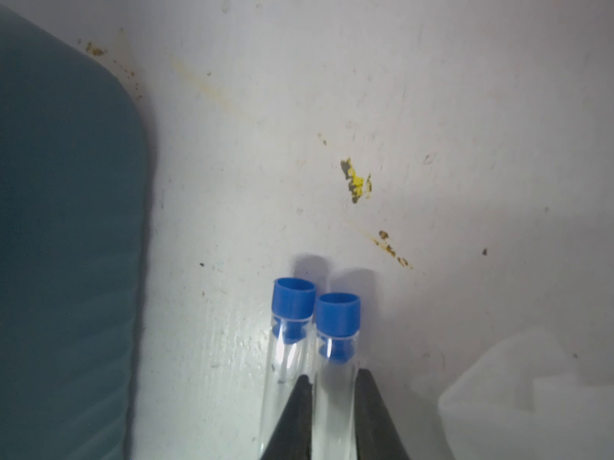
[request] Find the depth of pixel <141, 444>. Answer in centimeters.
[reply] 13.1 centimeters.
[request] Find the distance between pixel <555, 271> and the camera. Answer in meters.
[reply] 0.072 meters.
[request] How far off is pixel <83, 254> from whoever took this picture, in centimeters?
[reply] 9.3 centimeters.
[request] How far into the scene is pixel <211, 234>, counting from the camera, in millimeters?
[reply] 113 millimeters.
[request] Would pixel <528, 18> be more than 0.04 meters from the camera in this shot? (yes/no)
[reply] Yes.
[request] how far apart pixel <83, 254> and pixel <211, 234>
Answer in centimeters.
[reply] 4.3 centimeters.
